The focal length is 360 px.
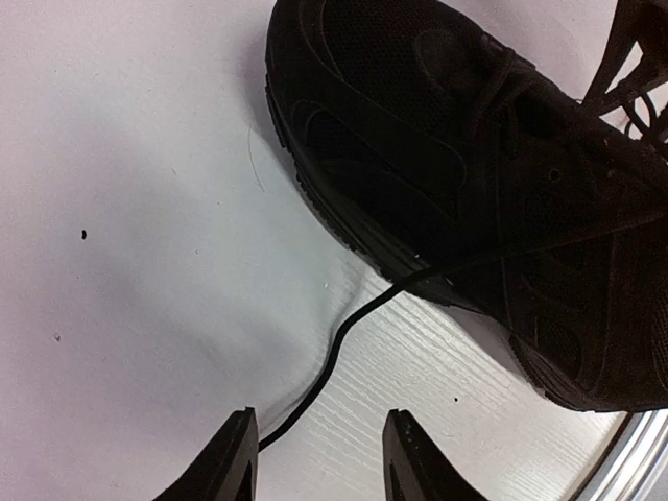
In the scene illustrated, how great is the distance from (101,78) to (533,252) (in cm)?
22.6

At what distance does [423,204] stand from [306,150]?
0.168ft

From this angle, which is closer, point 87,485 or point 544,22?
point 87,485

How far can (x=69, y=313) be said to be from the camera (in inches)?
5.92

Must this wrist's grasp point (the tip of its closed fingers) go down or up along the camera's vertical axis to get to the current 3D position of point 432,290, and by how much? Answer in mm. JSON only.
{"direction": "up", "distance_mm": 32}

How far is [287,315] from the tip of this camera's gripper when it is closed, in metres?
0.073

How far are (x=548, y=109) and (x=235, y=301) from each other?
150 mm

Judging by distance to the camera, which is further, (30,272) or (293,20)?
(30,272)

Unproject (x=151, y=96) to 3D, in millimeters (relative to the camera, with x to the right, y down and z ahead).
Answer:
(-92, -78, 163)

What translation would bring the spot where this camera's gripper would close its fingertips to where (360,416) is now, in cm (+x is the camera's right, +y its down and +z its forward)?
(1.7, 3.4, 6.8)

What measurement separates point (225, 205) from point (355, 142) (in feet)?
0.240

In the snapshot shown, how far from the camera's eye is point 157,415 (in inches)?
5.95

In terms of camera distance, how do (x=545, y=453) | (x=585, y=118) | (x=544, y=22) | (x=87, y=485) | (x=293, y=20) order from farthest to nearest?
(x=544, y=22) > (x=545, y=453) > (x=87, y=485) > (x=293, y=20) > (x=585, y=118)

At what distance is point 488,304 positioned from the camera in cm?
12.5

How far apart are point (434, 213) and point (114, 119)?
0.166 metres

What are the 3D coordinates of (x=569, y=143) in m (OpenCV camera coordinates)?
(0.078, -0.032, 0.092)

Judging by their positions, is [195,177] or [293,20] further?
[195,177]

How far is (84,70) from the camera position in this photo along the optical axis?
0.160 m

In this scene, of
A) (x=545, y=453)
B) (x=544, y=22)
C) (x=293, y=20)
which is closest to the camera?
(x=293, y=20)

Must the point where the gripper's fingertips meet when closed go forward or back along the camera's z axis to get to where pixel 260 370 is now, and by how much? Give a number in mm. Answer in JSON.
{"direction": "forward", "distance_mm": 65}

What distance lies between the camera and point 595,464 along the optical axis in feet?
0.567

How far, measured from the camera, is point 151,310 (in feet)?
0.510

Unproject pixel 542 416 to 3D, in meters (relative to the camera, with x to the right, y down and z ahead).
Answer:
(0.132, 0.105, 0.171)

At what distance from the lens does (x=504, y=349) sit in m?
0.171

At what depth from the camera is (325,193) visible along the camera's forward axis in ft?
0.479

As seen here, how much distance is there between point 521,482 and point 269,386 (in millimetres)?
173

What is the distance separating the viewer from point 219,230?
0.530 ft
